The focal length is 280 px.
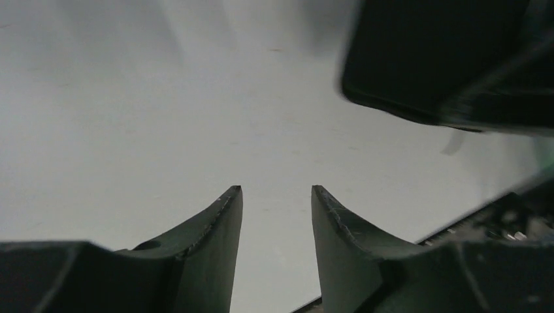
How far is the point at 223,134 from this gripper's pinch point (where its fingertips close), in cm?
9.2

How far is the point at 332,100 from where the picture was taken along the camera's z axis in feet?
0.793

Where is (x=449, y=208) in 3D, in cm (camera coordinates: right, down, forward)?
(19.3, 5.8, 31.5)

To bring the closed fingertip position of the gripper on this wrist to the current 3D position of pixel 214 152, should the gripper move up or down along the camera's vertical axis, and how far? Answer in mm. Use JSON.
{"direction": "up", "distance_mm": 23}

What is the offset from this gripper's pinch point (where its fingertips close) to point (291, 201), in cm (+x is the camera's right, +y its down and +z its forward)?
(1.2, 2.2, 10.5)

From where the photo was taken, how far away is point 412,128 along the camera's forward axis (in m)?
0.273

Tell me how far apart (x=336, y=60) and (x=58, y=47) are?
0.197 metres

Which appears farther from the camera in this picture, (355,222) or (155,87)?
(155,87)

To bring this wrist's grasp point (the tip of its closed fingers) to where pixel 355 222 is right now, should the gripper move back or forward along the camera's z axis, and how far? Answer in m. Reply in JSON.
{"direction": "back", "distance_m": 0.057}

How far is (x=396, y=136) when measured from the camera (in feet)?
0.886

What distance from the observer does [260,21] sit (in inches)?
8.24

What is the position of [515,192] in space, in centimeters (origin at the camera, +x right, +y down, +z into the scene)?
(28.8, 4.4, 34.0)

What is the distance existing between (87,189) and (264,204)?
0.443 ft

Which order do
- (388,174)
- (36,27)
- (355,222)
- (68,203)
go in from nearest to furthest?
(355,222) → (36,27) → (68,203) → (388,174)

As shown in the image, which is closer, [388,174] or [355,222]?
[355,222]

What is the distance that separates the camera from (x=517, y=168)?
1.089 ft

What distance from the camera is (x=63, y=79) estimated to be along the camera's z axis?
0.183 metres

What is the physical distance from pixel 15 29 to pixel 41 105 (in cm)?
4.6

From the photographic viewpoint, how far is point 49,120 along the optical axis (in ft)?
0.611

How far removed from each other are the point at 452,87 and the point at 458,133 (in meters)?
0.147

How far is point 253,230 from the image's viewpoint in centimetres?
25.0

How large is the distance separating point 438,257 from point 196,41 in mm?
207

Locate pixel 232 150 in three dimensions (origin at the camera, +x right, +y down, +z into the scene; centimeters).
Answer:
(-3.8, -0.5, 22.7)

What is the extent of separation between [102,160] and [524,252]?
230mm

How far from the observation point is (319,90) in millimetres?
236

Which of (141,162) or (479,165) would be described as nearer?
(141,162)

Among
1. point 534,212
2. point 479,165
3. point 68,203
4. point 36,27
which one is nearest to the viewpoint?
point 36,27
